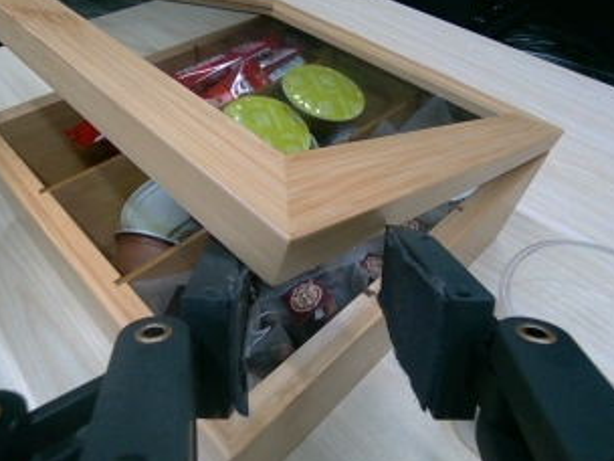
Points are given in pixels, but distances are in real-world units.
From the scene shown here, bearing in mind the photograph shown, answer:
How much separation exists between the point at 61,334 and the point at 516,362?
0.776ft

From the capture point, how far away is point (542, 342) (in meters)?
0.07

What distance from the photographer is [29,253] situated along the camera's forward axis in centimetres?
26.2

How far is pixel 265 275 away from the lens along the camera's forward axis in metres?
0.09

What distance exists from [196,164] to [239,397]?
1.87 inches

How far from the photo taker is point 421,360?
0.08 meters

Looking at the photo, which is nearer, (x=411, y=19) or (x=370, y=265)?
(x=370, y=265)

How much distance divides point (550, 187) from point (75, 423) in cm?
36.7

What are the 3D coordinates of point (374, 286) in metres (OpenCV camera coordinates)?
(0.027, 0.022, 0.178)

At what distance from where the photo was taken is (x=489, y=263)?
0.29 metres

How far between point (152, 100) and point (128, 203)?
0.12m

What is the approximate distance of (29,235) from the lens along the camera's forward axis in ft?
0.89

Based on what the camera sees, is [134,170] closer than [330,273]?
No

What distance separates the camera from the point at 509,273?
0.16 meters

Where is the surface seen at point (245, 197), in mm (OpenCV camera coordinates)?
(-12, -7, 87)

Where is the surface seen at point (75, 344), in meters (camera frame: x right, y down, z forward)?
(-0.125, 0.061, 0.227)

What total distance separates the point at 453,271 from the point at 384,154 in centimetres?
7.3

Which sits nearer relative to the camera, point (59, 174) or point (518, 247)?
point (59, 174)

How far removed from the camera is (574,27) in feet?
5.53

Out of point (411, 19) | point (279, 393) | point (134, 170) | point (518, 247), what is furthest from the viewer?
point (411, 19)

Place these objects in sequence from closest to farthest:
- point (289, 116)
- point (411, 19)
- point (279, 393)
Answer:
point (279, 393) < point (289, 116) < point (411, 19)

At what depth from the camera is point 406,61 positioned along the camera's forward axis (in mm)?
288

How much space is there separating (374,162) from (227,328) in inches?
3.11
